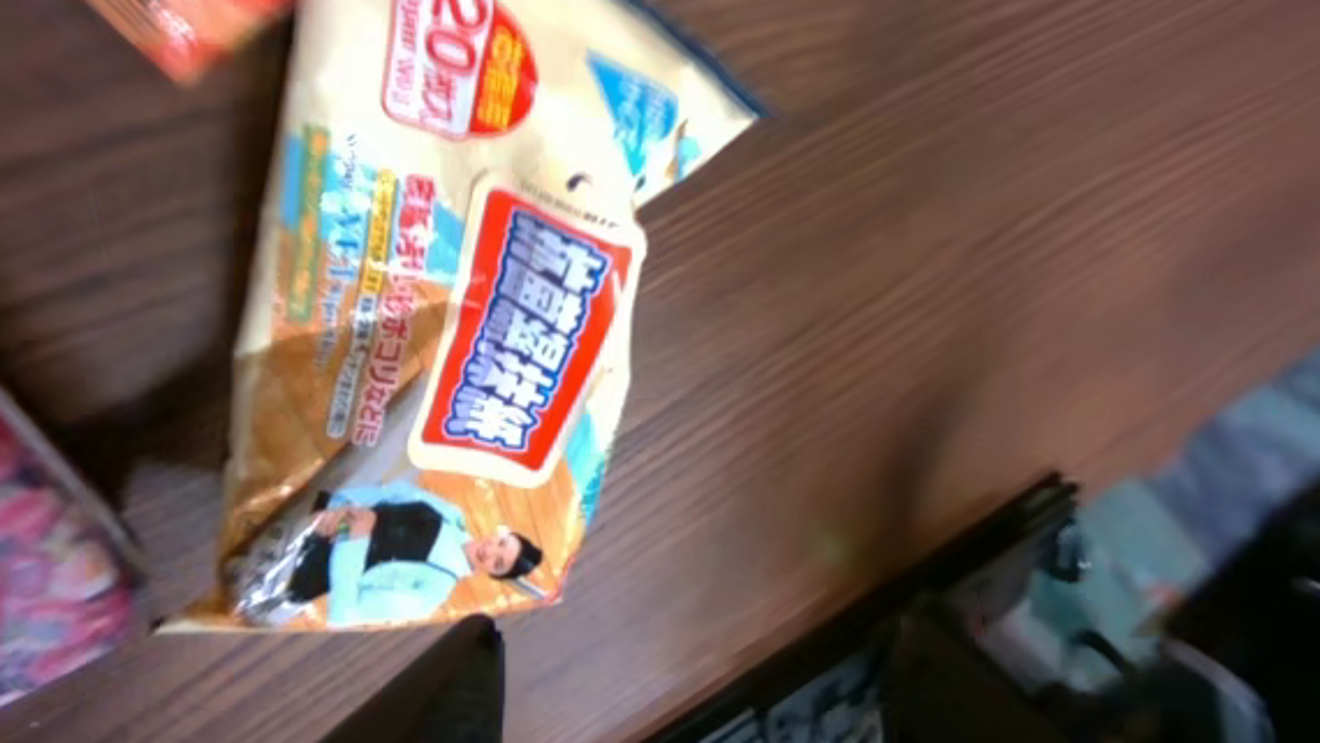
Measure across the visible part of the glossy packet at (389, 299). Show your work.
Physical span ≈ 10.3 cm
Opposite edges: (252, 272), (627, 348)
Span in the image = √((627 - 252)² + (348 - 272)²) = 383 px
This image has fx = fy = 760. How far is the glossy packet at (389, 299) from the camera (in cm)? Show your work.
Distance from the camera = focal length × physical span / span in the image = 760 × 10.3 / 383 = 20.4 cm
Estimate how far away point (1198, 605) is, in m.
0.25
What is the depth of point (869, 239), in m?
0.32
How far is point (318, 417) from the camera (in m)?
0.20
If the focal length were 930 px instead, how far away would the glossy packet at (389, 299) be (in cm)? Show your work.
Distance from the camera = focal length × physical span / span in the image = 930 × 10.3 / 383 = 25.0 cm
